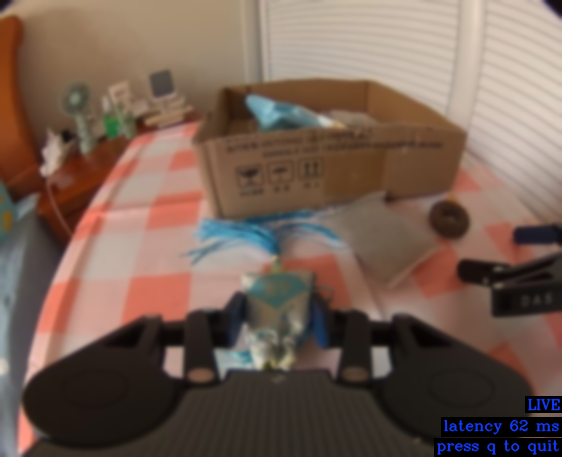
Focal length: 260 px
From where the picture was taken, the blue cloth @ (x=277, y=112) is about 0.265 metres away.
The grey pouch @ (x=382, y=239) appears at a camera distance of 0.176 metres.
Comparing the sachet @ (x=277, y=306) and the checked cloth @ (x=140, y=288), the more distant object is the checked cloth.
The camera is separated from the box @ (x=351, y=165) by 0.206 metres.
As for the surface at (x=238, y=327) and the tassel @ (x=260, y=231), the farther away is the tassel @ (x=260, y=231).
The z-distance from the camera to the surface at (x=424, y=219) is 0.224 metres.
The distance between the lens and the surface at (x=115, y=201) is 0.265 metres.
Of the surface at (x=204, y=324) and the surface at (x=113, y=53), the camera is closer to the surface at (x=204, y=324).
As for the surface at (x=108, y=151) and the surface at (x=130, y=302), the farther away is the surface at (x=108, y=151).
